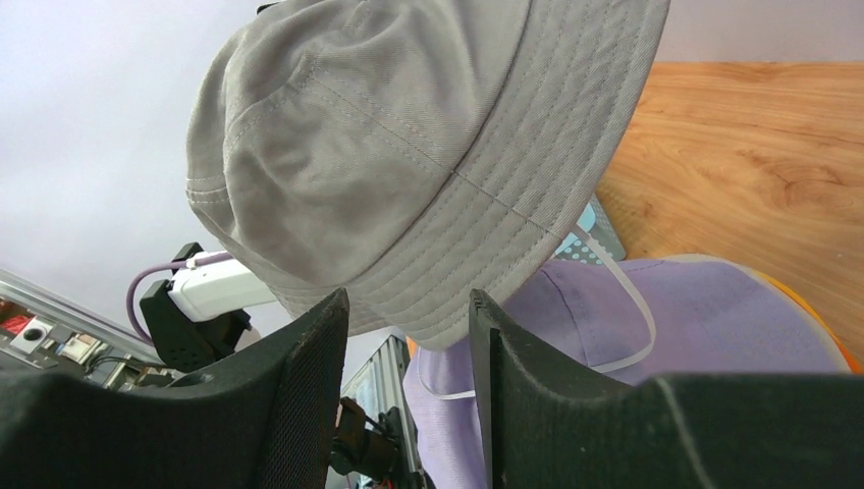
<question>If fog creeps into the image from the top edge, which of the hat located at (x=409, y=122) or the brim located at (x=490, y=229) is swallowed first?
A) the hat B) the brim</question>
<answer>A</answer>
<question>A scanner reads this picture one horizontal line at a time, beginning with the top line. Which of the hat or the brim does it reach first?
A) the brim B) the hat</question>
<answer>B</answer>
